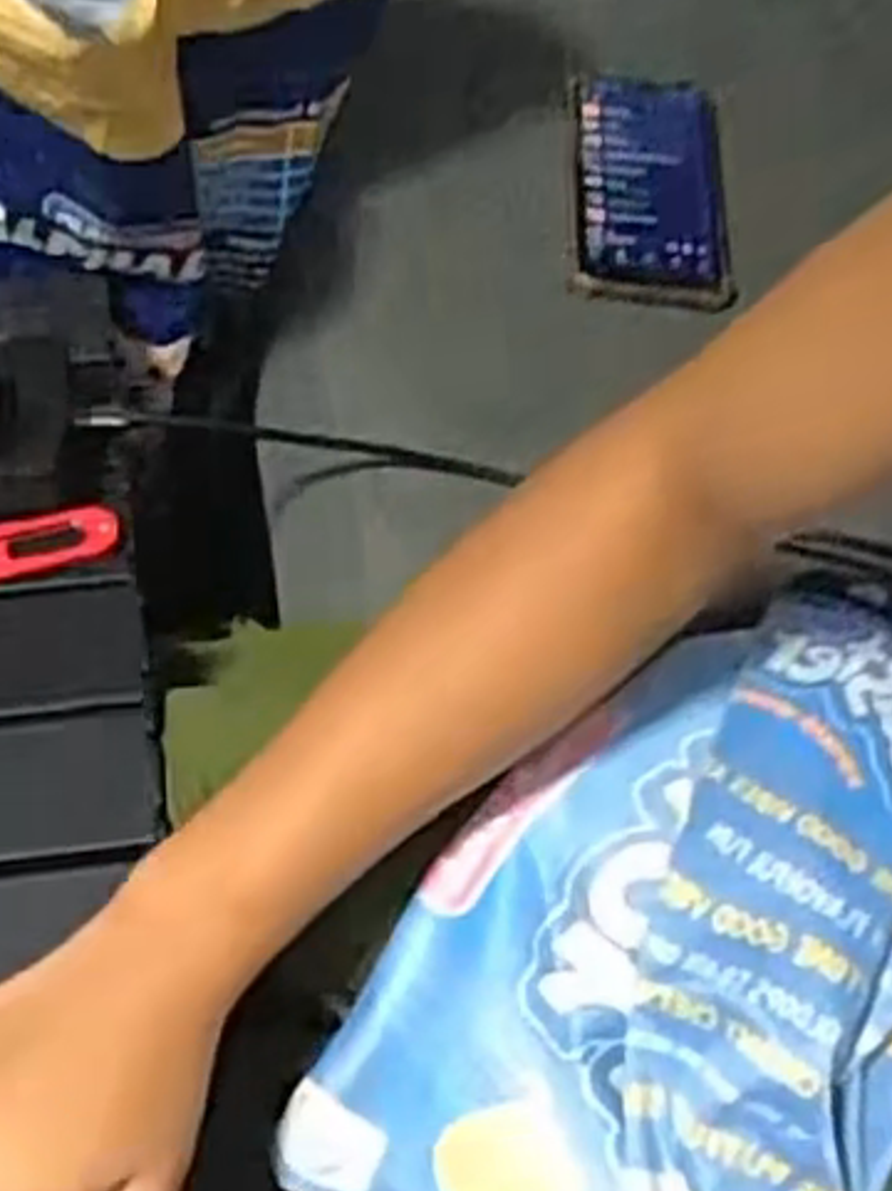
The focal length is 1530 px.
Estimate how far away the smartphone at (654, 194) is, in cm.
78.6
